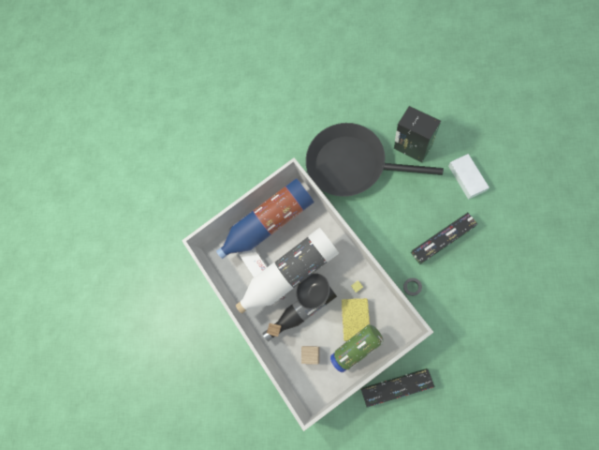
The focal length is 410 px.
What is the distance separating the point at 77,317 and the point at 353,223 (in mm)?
914

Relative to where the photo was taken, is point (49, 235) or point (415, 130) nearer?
point (415, 130)

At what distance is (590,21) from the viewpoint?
1.28 metres

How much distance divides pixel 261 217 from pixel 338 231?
24.0 cm

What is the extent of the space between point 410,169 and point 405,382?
0.59 m

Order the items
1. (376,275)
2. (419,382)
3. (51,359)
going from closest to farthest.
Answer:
(419,382), (376,275), (51,359)

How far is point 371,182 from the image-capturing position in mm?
1235

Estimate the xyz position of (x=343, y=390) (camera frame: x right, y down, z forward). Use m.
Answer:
(0.121, 0.451, 1.124)

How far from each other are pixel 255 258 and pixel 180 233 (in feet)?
0.91

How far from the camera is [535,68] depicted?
1.27m

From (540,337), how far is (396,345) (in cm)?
37.4

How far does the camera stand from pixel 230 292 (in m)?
1.24

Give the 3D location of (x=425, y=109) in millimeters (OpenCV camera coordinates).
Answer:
(395, -363, 1292)

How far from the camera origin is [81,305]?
1307 mm

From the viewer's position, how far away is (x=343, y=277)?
119.9cm

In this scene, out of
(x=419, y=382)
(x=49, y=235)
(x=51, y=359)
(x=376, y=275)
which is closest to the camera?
(x=419, y=382)

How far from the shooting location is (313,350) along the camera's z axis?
1.12m

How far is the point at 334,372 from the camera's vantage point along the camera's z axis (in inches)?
44.83

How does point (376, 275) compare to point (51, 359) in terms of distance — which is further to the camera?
point (51, 359)

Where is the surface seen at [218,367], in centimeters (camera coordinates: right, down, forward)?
(-23.5, 41.4, 119.3)

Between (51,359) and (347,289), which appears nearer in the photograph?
(347,289)

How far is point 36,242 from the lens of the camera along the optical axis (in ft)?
4.55

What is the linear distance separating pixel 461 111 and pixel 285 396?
3.204 feet
